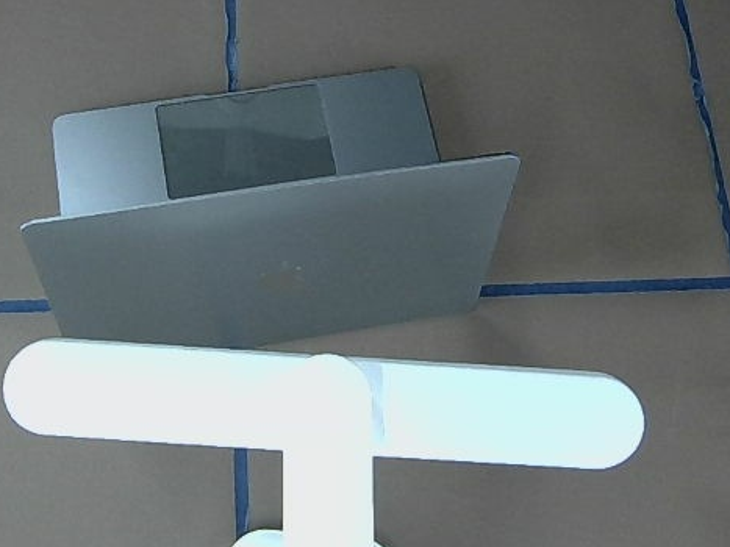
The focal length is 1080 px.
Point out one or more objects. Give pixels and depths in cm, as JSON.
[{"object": "grey laptop", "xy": [307, 211], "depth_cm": 66.5}]
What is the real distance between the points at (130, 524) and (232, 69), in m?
0.374
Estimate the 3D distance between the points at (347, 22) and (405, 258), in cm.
28.0
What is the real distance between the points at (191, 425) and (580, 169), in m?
0.523
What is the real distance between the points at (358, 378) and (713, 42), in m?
0.631
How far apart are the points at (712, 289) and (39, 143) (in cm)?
55.3
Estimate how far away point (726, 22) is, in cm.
96.3
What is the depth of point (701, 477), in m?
0.793
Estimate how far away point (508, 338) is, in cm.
83.2
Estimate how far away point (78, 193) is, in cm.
84.9
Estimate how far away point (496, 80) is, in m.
0.925
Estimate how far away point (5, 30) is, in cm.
92.3
